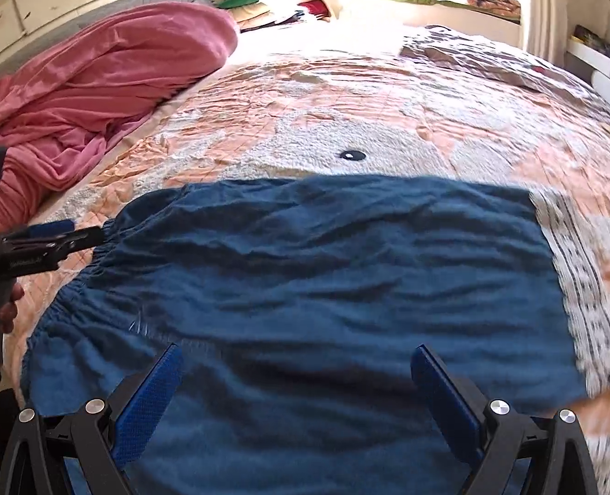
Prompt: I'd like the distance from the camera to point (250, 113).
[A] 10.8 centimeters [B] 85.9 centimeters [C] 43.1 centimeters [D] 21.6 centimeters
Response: C

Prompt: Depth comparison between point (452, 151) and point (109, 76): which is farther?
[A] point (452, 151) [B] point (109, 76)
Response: B

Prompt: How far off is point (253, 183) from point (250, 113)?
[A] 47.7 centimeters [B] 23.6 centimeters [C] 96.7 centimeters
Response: B

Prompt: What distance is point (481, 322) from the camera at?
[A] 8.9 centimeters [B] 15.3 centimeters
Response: B

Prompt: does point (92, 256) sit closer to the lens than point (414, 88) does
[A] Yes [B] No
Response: A

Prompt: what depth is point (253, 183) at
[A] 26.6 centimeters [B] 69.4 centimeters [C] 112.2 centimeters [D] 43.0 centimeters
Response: A

